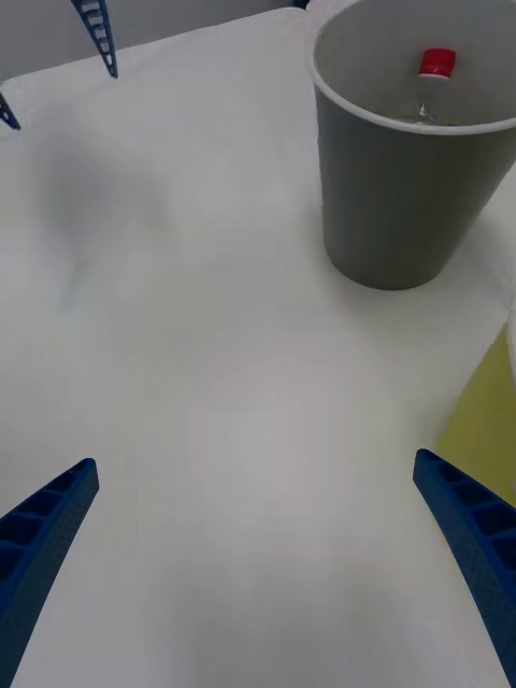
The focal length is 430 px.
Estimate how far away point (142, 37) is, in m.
0.840
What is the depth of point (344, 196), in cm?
40.2
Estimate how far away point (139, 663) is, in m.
0.348
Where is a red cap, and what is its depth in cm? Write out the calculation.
Location: (432, 60)
Endpoints: (423, 60), (454, 63)
Size in the image = √((454 - 423)² + (63 - 60)²) = 31 px
Real size ≈ 2.9 cm
Distance from the camera = focal length · real size / size in the image = 430 · 2.9 / 31 = 40.2 cm
